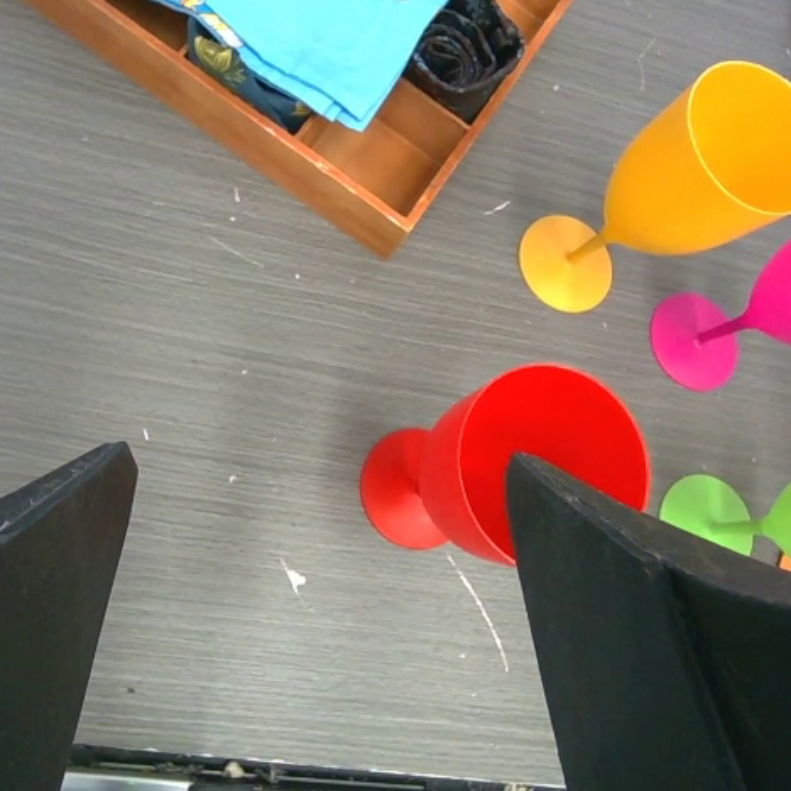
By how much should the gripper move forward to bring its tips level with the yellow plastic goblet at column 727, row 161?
252 mm

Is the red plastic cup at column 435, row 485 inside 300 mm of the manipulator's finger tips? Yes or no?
yes

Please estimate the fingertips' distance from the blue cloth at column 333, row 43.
331 mm

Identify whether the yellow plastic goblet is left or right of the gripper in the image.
right

